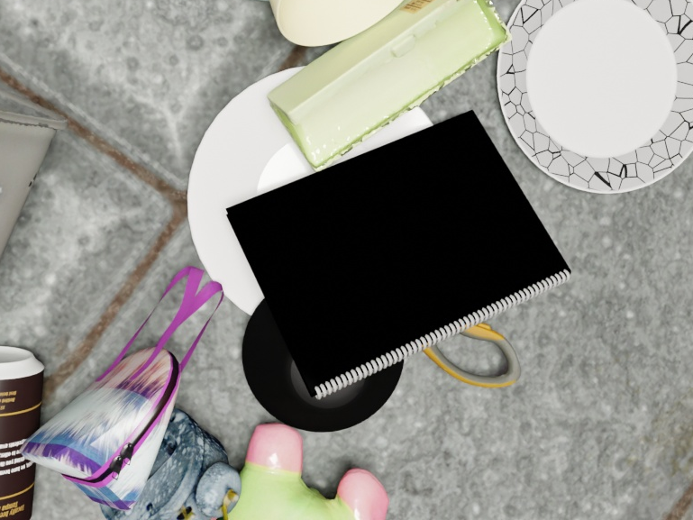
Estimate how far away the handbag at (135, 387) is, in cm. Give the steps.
Opposite edges: (202, 270), (69, 481)
Real size ≈ 17.5 cm
Size in the image = √((202 - 69)² + (481 - 270)²) = 249 px
Focal length ≈ 830 px
Depth = focal length × real size / size in the image = 830 × 17.5 / 249 = 58.3 cm
